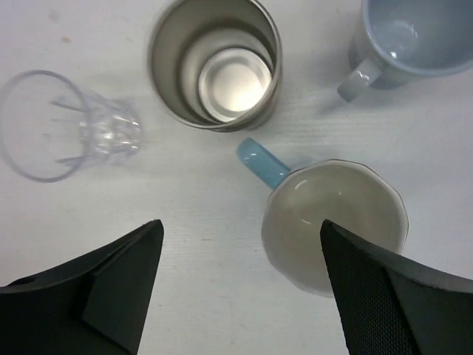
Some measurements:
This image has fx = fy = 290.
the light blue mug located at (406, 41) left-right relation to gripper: right
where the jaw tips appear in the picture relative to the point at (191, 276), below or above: above
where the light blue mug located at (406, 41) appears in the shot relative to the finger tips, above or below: above
